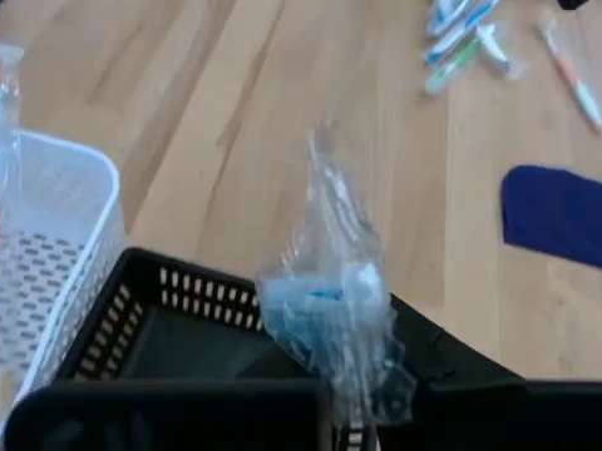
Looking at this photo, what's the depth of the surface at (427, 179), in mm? 355
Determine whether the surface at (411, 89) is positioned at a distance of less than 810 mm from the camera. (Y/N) Y
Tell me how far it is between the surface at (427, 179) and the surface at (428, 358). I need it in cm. 31
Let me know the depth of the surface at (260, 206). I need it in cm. 31
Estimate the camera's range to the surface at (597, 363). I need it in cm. 30
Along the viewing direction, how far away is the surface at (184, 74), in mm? 358
